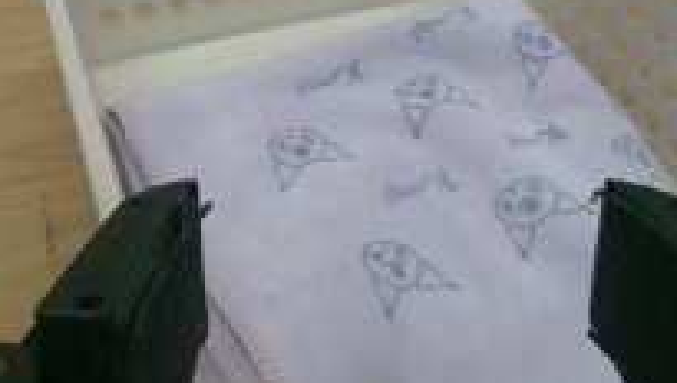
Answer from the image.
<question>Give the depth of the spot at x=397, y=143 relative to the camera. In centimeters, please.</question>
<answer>25.0 centimeters</answer>
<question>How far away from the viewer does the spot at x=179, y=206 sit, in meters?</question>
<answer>0.094 meters</answer>
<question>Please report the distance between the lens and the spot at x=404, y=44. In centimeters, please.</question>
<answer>27.3 centimeters</answer>
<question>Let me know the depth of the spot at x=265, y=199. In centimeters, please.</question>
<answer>22.8 centimeters</answer>
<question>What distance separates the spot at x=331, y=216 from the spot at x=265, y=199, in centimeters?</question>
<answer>2.2 centimeters</answer>
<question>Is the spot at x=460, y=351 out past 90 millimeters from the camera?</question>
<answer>Yes</answer>
